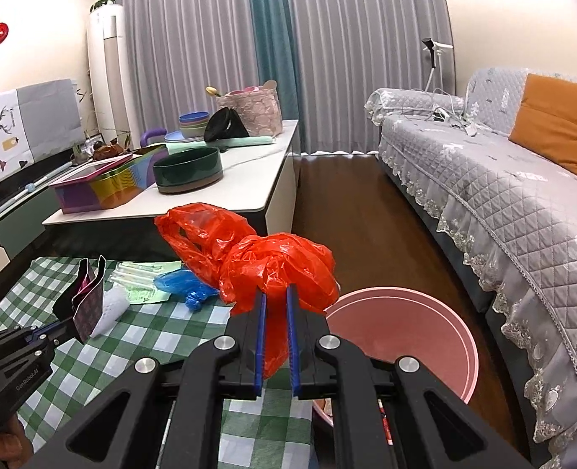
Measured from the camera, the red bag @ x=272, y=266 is 13 cm away.
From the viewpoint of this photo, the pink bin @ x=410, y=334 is 38 cm away.
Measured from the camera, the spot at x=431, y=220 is 88 cm away.
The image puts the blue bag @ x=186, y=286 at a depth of 33 cm.
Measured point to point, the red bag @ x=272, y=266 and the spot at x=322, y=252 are 4 cm apart.
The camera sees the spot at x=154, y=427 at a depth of 5 cm.
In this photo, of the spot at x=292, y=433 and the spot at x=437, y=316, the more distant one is the spot at x=437, y=316.
